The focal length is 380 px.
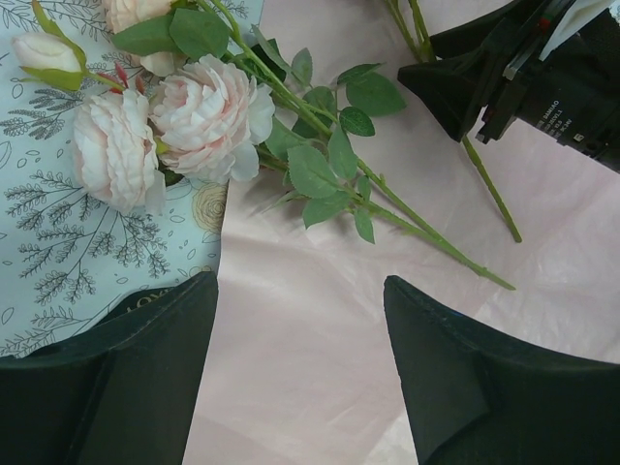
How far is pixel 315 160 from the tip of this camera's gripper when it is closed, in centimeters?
12.3

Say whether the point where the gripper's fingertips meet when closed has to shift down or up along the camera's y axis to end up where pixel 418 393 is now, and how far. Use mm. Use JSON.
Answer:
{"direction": "down", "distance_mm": 26}

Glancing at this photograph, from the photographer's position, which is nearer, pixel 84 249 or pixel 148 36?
pixel 148 36

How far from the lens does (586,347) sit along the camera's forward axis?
0.46 m

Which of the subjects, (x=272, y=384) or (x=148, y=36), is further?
(x=272, y=384)

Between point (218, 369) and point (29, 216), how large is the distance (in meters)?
0.17

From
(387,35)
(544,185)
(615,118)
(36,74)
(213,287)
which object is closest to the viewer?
(213,287)

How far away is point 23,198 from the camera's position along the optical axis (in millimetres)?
232

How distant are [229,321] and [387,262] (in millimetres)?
152

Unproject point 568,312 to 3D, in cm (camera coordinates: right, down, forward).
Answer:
(32.2, 9.3, 45.5)

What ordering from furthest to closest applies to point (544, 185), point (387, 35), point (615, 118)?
point (544, 185), point (387, 35), point (615, 118)

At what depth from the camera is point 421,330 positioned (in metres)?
0.10

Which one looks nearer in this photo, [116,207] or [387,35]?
[116,207]

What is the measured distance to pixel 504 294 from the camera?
0.42 meters

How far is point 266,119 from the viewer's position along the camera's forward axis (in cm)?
21.1

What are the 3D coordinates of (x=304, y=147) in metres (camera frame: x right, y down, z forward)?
(0.001, -0.056, 0.243)

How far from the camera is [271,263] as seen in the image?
11.75 inches

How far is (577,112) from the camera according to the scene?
0.23m

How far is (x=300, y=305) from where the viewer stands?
318 mm

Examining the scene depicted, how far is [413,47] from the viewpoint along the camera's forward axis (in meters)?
0.32

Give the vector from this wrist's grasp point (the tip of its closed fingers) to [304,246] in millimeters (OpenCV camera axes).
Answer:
(3, -9, 162)

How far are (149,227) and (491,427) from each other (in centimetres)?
24.6

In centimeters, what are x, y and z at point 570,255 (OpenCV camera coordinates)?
(33.1, 2.4, 46.5)

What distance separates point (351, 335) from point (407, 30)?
26.9 centimetres

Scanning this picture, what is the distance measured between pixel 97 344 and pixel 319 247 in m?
0.25

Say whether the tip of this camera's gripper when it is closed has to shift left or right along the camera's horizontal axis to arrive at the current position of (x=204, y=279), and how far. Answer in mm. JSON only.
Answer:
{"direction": "left", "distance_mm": 34}

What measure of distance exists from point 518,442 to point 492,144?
38.3cm
